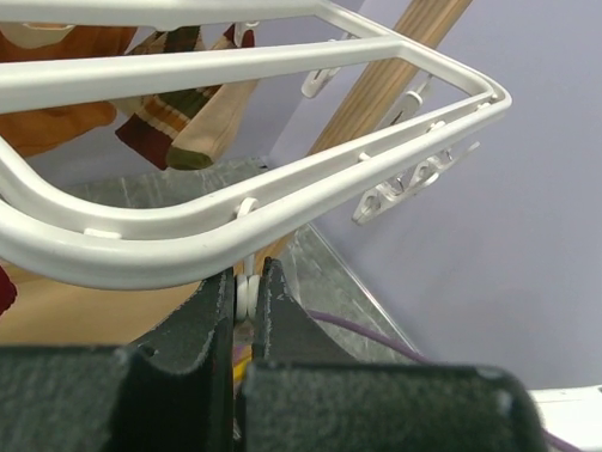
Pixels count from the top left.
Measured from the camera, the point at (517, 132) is 766mm away.
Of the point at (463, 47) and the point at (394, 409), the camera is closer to the point at (394, 409).
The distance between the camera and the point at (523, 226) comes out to 795mm.
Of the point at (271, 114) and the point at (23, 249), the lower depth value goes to the point at (23, 249).
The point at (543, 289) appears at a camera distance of 799mm.
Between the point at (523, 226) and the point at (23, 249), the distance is 820mm.
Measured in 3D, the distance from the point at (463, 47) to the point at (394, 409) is 859mm.
